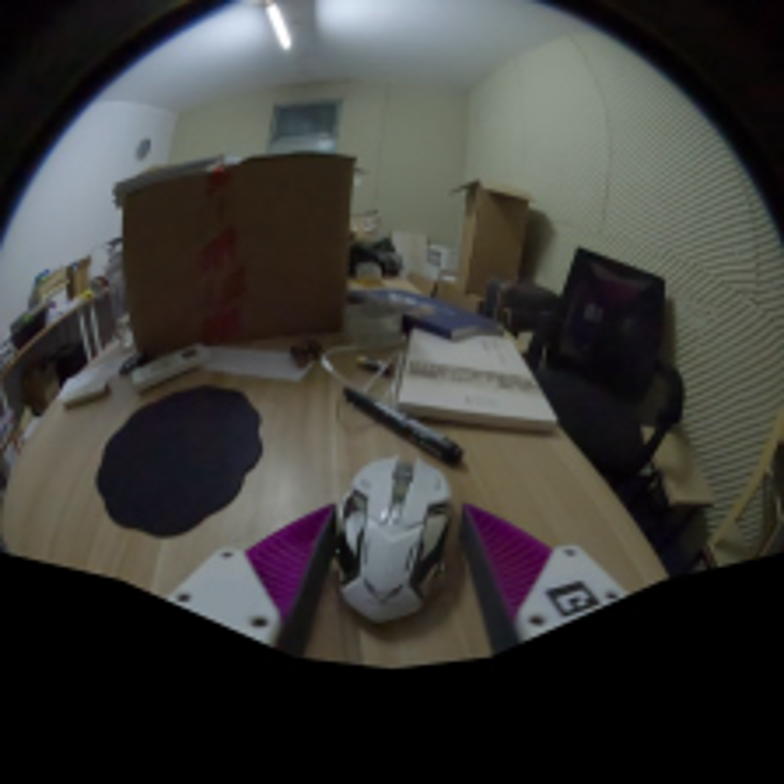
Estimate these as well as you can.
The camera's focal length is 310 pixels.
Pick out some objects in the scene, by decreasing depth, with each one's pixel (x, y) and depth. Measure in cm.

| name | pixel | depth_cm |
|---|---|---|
| cardboard box | [449, 292] | 222.6 |
| cardboard box | [495, 222] | 170.1 |
| black office chair | [596, 362] | 98.3 |
| blue book | [446, 320] | 51.3 |
| cardboard box | [257, 246] | 40.1 |
| white paper sheet | [278, 365] | 39.6 |
| white remote control | [190, 358] | 37.3 |
| white book | [474, 379] | 35.6 |
| black pen | [428, 439] | 26.3 |
| black mouse pad | [180, 460] | 22.5 |
| white computer mouse | [393, 519] | 16.2 |

